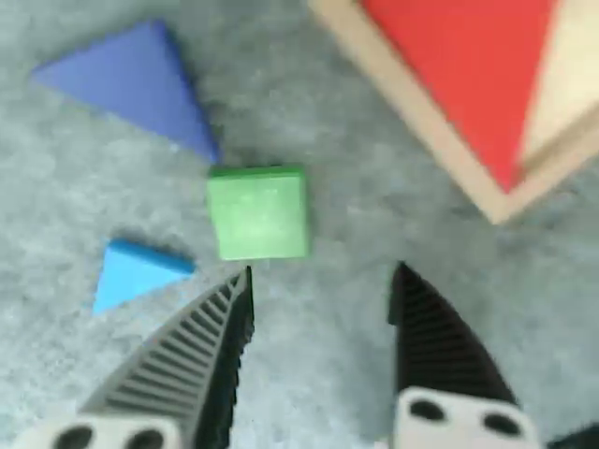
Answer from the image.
Question: Looking from the camera, how much further away is the spot at column 11, row 191 than the dark blue triangle at column 136, row 79? Roughly is fine. Spell it out.
Answer: Two centimetres

Question: Looking from the camera, how much further away is the spot at column 44, row 370 than the light blue triangle at column 136, row 273? Roughly is fine. Spell it out.
Answer: Three centimetres

Question: What distance is the green square at column 257, row 211 from the camera at? Roughly is fine. Spell it out.
Answer: Fifteen centimetres

Question: From the camera's point of view, is the spot at column 128, row 63 or the spot at column 64, row 189 farther away?
Answer: The spot at column 64, row 189

Question: How far would I have to move to get from the spot at column 128, row 63 to the light blue triangle at column 136, row 273 in a straight line? Roughly is fine. Spell it out.
Answer: Eight centimetres

Question: Find the depth of the spot at column 245, row 223. Roughly is fine. Spell it out.
Answer: Fifteen centimetres

Question: Find the depth of the spot at column 287, row 217. Roughly is fine. Spell it out.
Answer: Fifteen centimetres

